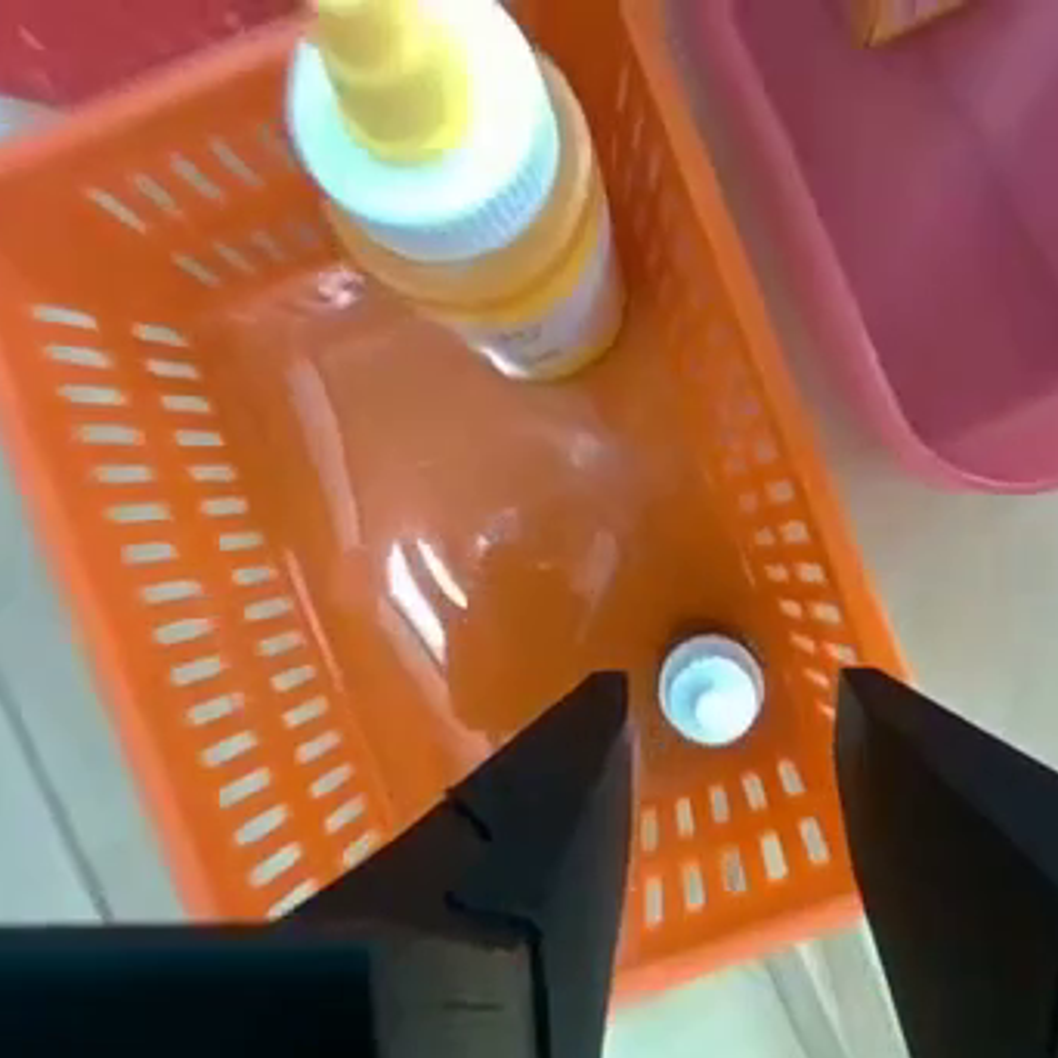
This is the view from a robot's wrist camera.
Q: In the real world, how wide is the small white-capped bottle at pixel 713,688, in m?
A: 0.018 m
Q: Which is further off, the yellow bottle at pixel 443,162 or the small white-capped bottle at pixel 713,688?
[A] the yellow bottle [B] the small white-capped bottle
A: [B] the small white-capped bottle
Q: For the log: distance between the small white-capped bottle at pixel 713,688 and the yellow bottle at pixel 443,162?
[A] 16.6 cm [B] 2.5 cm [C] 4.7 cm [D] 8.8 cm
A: [D] 8.8 cm
